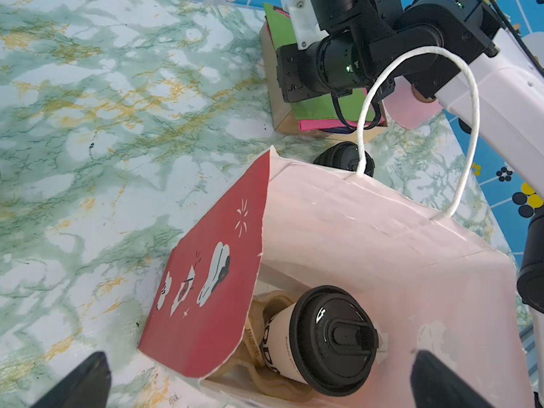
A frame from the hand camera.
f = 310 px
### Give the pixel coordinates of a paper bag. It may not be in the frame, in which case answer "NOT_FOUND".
(370, 245)

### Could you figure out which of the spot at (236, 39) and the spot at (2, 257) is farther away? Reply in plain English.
Of the pair the spot at (236, 39) and the spot at (2, 257), the one farther out is the spot at (236, 39).

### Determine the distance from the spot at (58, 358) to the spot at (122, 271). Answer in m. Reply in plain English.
distance from the spot at (58, 358) to the spot at (122, 271) is roughly 0.094 m

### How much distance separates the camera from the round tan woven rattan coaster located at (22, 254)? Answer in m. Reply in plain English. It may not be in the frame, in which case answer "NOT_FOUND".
NOT_FOUND

